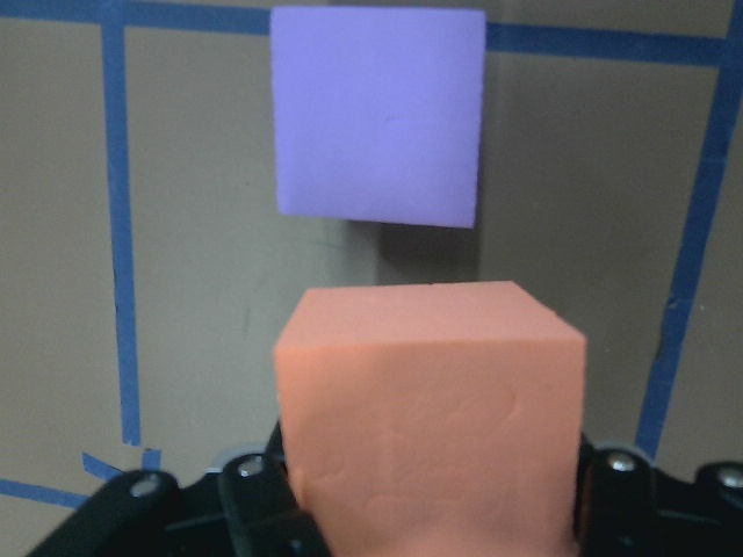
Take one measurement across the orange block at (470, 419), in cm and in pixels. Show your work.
True size ~ 6.0 cm
Endpoints: (281, 419), (581, 419)
Size in pixels = 581 - 281 = 300 px
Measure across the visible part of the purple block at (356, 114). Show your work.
True size ~ 6.0 cm
Endpoints: (274, 112), (479, 118)
Size in pixels = sqrt((479 - 274)**2 + (118 - 112)**2) = 205 px
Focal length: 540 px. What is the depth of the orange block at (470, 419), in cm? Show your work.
Distance = focal length * true size / size in pixels = 540 * 6.0 / 300 = 10.8 cm
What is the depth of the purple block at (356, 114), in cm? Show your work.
Distance = focal length * true size / size in pixels = 540 * 6.0 / 205 = 15.8 cm
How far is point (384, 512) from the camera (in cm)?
11.4
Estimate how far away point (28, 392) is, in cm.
27.5
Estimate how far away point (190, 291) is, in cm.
24.9
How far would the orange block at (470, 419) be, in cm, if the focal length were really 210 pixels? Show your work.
Distance = focal length * true size / size in pixels = 210 * 6.0 / 300 = 4.2 cm
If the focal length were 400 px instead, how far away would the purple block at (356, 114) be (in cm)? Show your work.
Distance = focal length * true size / size in pixels = 400 * 6.0 / 205 = 11.7 cm
